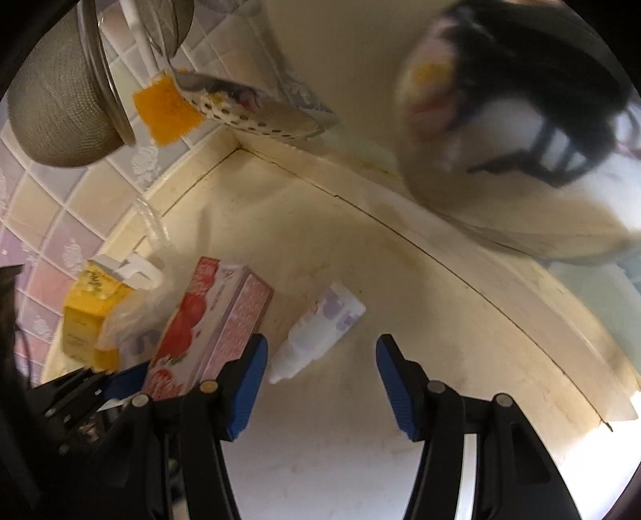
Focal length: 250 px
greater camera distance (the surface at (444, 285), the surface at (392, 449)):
The surface at (444, 285)
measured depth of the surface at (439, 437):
50 millimeters
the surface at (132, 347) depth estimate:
153 millimeters
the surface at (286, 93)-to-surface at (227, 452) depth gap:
31 millimeters
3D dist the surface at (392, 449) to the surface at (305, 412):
55 millimeters
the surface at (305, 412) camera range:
126 millimeters
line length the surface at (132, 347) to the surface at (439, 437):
217 millimeters
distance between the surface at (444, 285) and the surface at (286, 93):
136 millimeters
